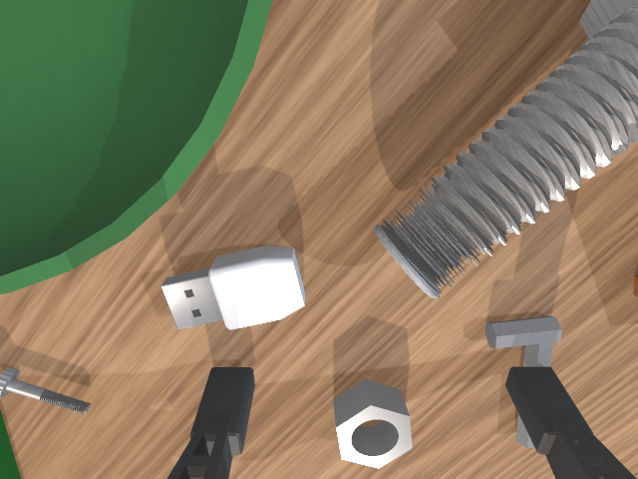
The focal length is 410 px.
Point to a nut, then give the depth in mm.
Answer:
(375, 437), 115 mm

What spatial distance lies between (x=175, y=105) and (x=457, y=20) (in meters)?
0.058

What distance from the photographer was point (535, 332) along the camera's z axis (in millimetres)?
102

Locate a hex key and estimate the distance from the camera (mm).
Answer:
(534, 349), 105 mm

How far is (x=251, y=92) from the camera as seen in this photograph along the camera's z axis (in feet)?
0.280

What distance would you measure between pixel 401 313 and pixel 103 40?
0.291 feet

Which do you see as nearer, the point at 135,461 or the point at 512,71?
the point at 512,71

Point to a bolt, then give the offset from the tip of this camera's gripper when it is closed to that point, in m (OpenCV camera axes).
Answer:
(577, 125), offset (0.027, -0.055, -0.039)

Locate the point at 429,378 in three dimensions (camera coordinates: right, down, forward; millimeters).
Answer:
(31, 39, 113)

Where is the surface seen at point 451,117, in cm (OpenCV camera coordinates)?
(2.9, -2.7, 8.9)

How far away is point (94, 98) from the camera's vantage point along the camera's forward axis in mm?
79

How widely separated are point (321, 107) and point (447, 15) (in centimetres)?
3.1

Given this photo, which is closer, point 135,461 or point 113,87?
point 113,87

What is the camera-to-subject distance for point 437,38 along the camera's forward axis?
0.083 meters

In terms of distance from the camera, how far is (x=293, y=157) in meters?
0.091

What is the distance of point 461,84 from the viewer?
0.086 m

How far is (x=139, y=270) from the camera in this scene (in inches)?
3.88

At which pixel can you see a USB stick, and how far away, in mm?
(237,289), 90 mm

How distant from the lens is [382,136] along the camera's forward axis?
90 millimetres

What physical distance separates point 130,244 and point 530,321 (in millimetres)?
101
